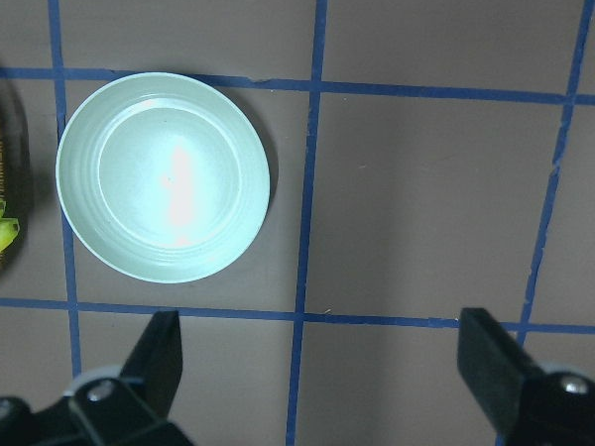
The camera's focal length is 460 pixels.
Someone directly behind the camera, looking where it looks, wants to face the plate seen at <162, 168>. Should they turn left or right?
left
If the plate seen at <162, 168> gets towed away from the middle of the image, which side goes first, left or right?
left
